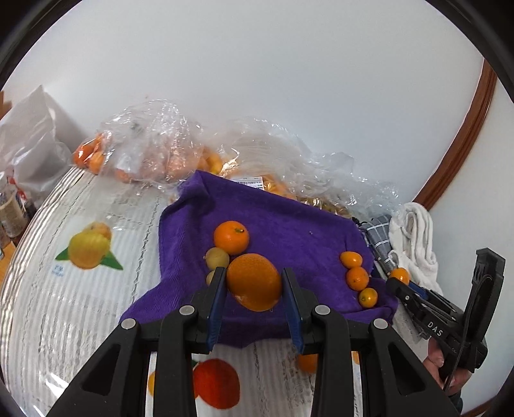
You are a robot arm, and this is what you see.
Prompt: Horizontally in the image, is the purple cloth at [304, 238] on the left or the right of the white towel at [411, 229]?
Response: left

Prompt: To move the orange at [254, 283] onto the spot where the white towel at [411, 229] is, which way and how far in camera left/right, up/down and forward/back? In cm, please.
Response: 39.1 to the right, then 1.6 up, then 27.5 forward

Prompt: With the camera as the reference point, is the orange at [254, 283] farther or closer than the purple cloth at [304, 238]?
Response: closer

